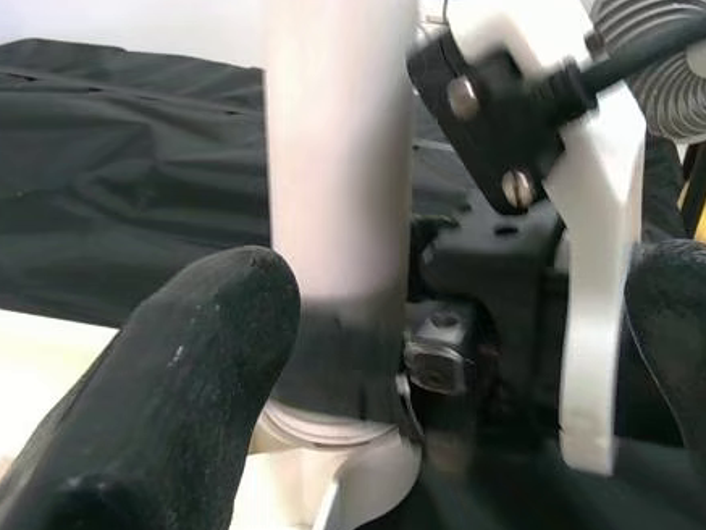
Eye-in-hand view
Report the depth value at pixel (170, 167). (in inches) 16.5 in
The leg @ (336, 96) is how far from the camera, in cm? 16.2 cm
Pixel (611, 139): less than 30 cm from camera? yes
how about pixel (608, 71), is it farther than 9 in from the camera no
